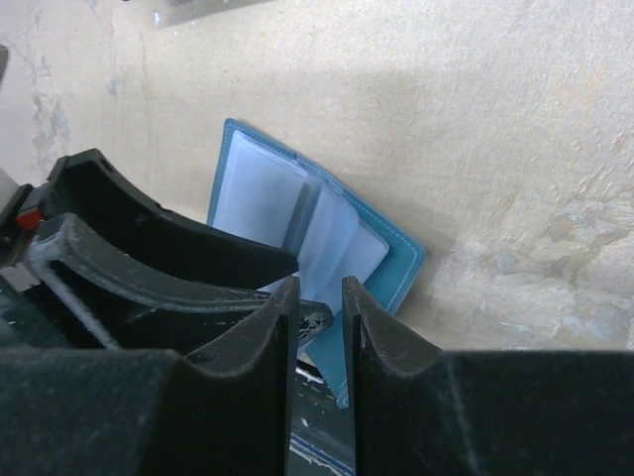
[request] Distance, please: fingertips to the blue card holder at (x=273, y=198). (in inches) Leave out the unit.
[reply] 3.7
